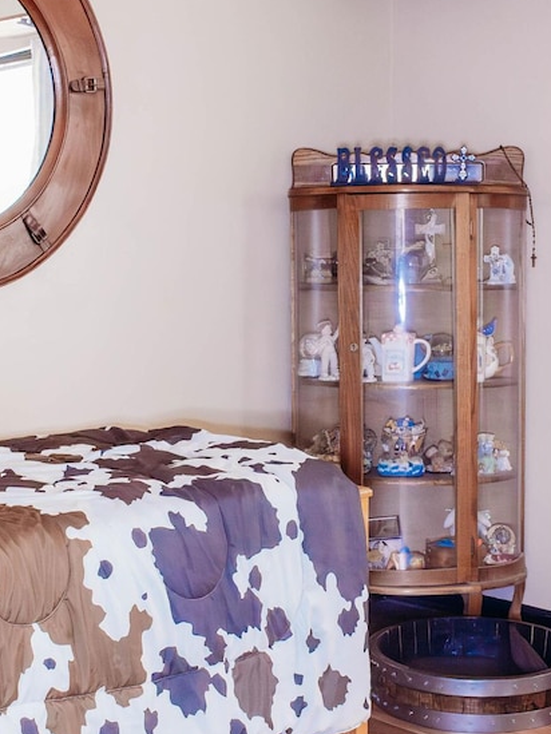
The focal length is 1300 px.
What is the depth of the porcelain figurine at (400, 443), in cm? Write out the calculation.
Endpoints: (400, 417), (400, 478)
Physical size ≈ 18.2 cm
Size in pixels = 478 − 417 = 61 px
Depth = focal length × physical size ÷ size in pixels = 1300 × 18.2 ÷ 61 = 387.9 cm
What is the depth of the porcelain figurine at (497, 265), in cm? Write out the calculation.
Endpoints: (498, 246), (498, 286)
Physical size ≈ 12.1 cm
Size in pixels = 286 − 246 = 40 px
Depth = focal length × physical size ÷ size in pixels = 1300 × 12.1 ÷ 40 = 393.2 cm
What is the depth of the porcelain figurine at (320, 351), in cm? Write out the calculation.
Endpoints: (324, 321), (324, 381)
Physical size ≈ 18.3 cm
Size in pixels = 381 − 321 = 60 px
Depth = focal length × physical size ÷ size in pixels = 1300 × 18.3 ÷ 60 = 396.5 cm
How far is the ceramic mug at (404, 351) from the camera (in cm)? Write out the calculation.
Endpoints: (401, 325), (401, 384)
Physical size ≈ 17.2 cm
Size in pixels = 384 − 325 = 59 px
Depth = focal length × physical size ÷ size in pixels = 1300 × 17.2 ÷ 59 = 379.0 cm
